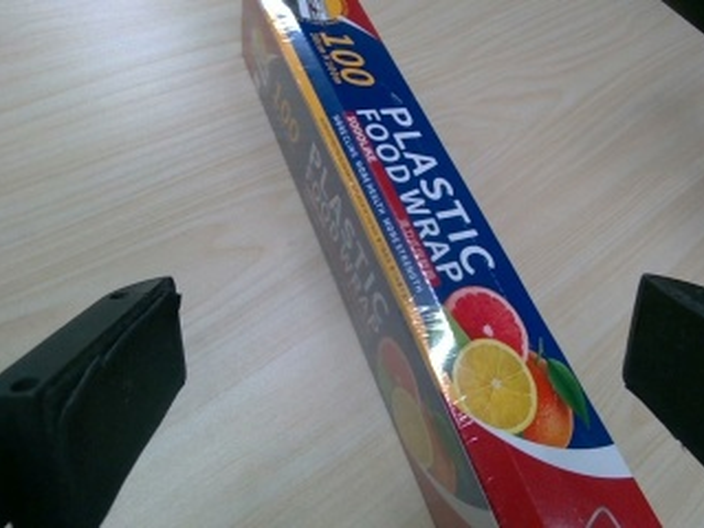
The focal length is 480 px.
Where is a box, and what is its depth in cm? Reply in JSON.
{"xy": [515, 463], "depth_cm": 14.4}
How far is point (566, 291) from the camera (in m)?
0.248
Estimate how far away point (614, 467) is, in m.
0.148
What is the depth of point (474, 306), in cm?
16.8
